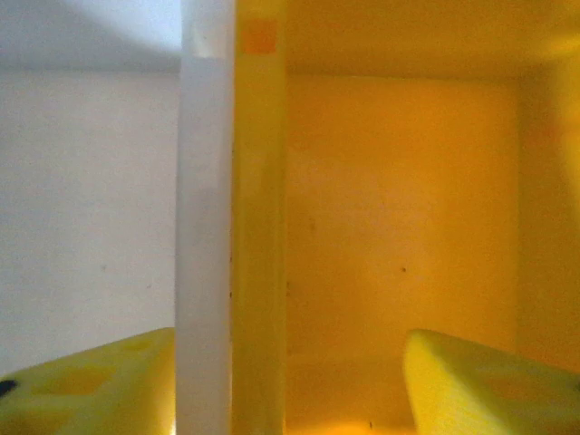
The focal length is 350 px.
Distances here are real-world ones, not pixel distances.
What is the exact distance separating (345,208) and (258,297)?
0.084 meters

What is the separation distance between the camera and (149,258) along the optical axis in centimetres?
14.1

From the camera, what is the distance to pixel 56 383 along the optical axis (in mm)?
65

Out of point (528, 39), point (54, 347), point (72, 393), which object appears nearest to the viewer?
point (72, 393)

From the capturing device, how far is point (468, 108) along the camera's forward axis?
144mm

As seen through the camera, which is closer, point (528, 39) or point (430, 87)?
point (528, 39)

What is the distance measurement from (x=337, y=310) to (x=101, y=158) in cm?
11.2

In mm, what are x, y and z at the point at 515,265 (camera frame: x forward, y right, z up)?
(145, 94, -20)

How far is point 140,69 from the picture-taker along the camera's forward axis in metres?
0.137

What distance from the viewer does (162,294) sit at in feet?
0.463

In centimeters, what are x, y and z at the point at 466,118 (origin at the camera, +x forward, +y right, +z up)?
(14.4, 7.3, 4.1)

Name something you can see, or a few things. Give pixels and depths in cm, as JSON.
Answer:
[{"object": "white bin", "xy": [91, 227], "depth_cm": 14.0}, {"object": "yellow bin", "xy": [399, 199], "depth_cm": 14.3}]

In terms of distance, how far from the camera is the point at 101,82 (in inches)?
5.48

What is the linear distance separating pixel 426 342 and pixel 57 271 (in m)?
0.138

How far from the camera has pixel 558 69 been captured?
0.410 feet

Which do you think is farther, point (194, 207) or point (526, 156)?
point (526, 156)

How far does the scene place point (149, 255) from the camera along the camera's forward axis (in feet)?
0.462

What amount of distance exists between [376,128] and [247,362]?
108mm
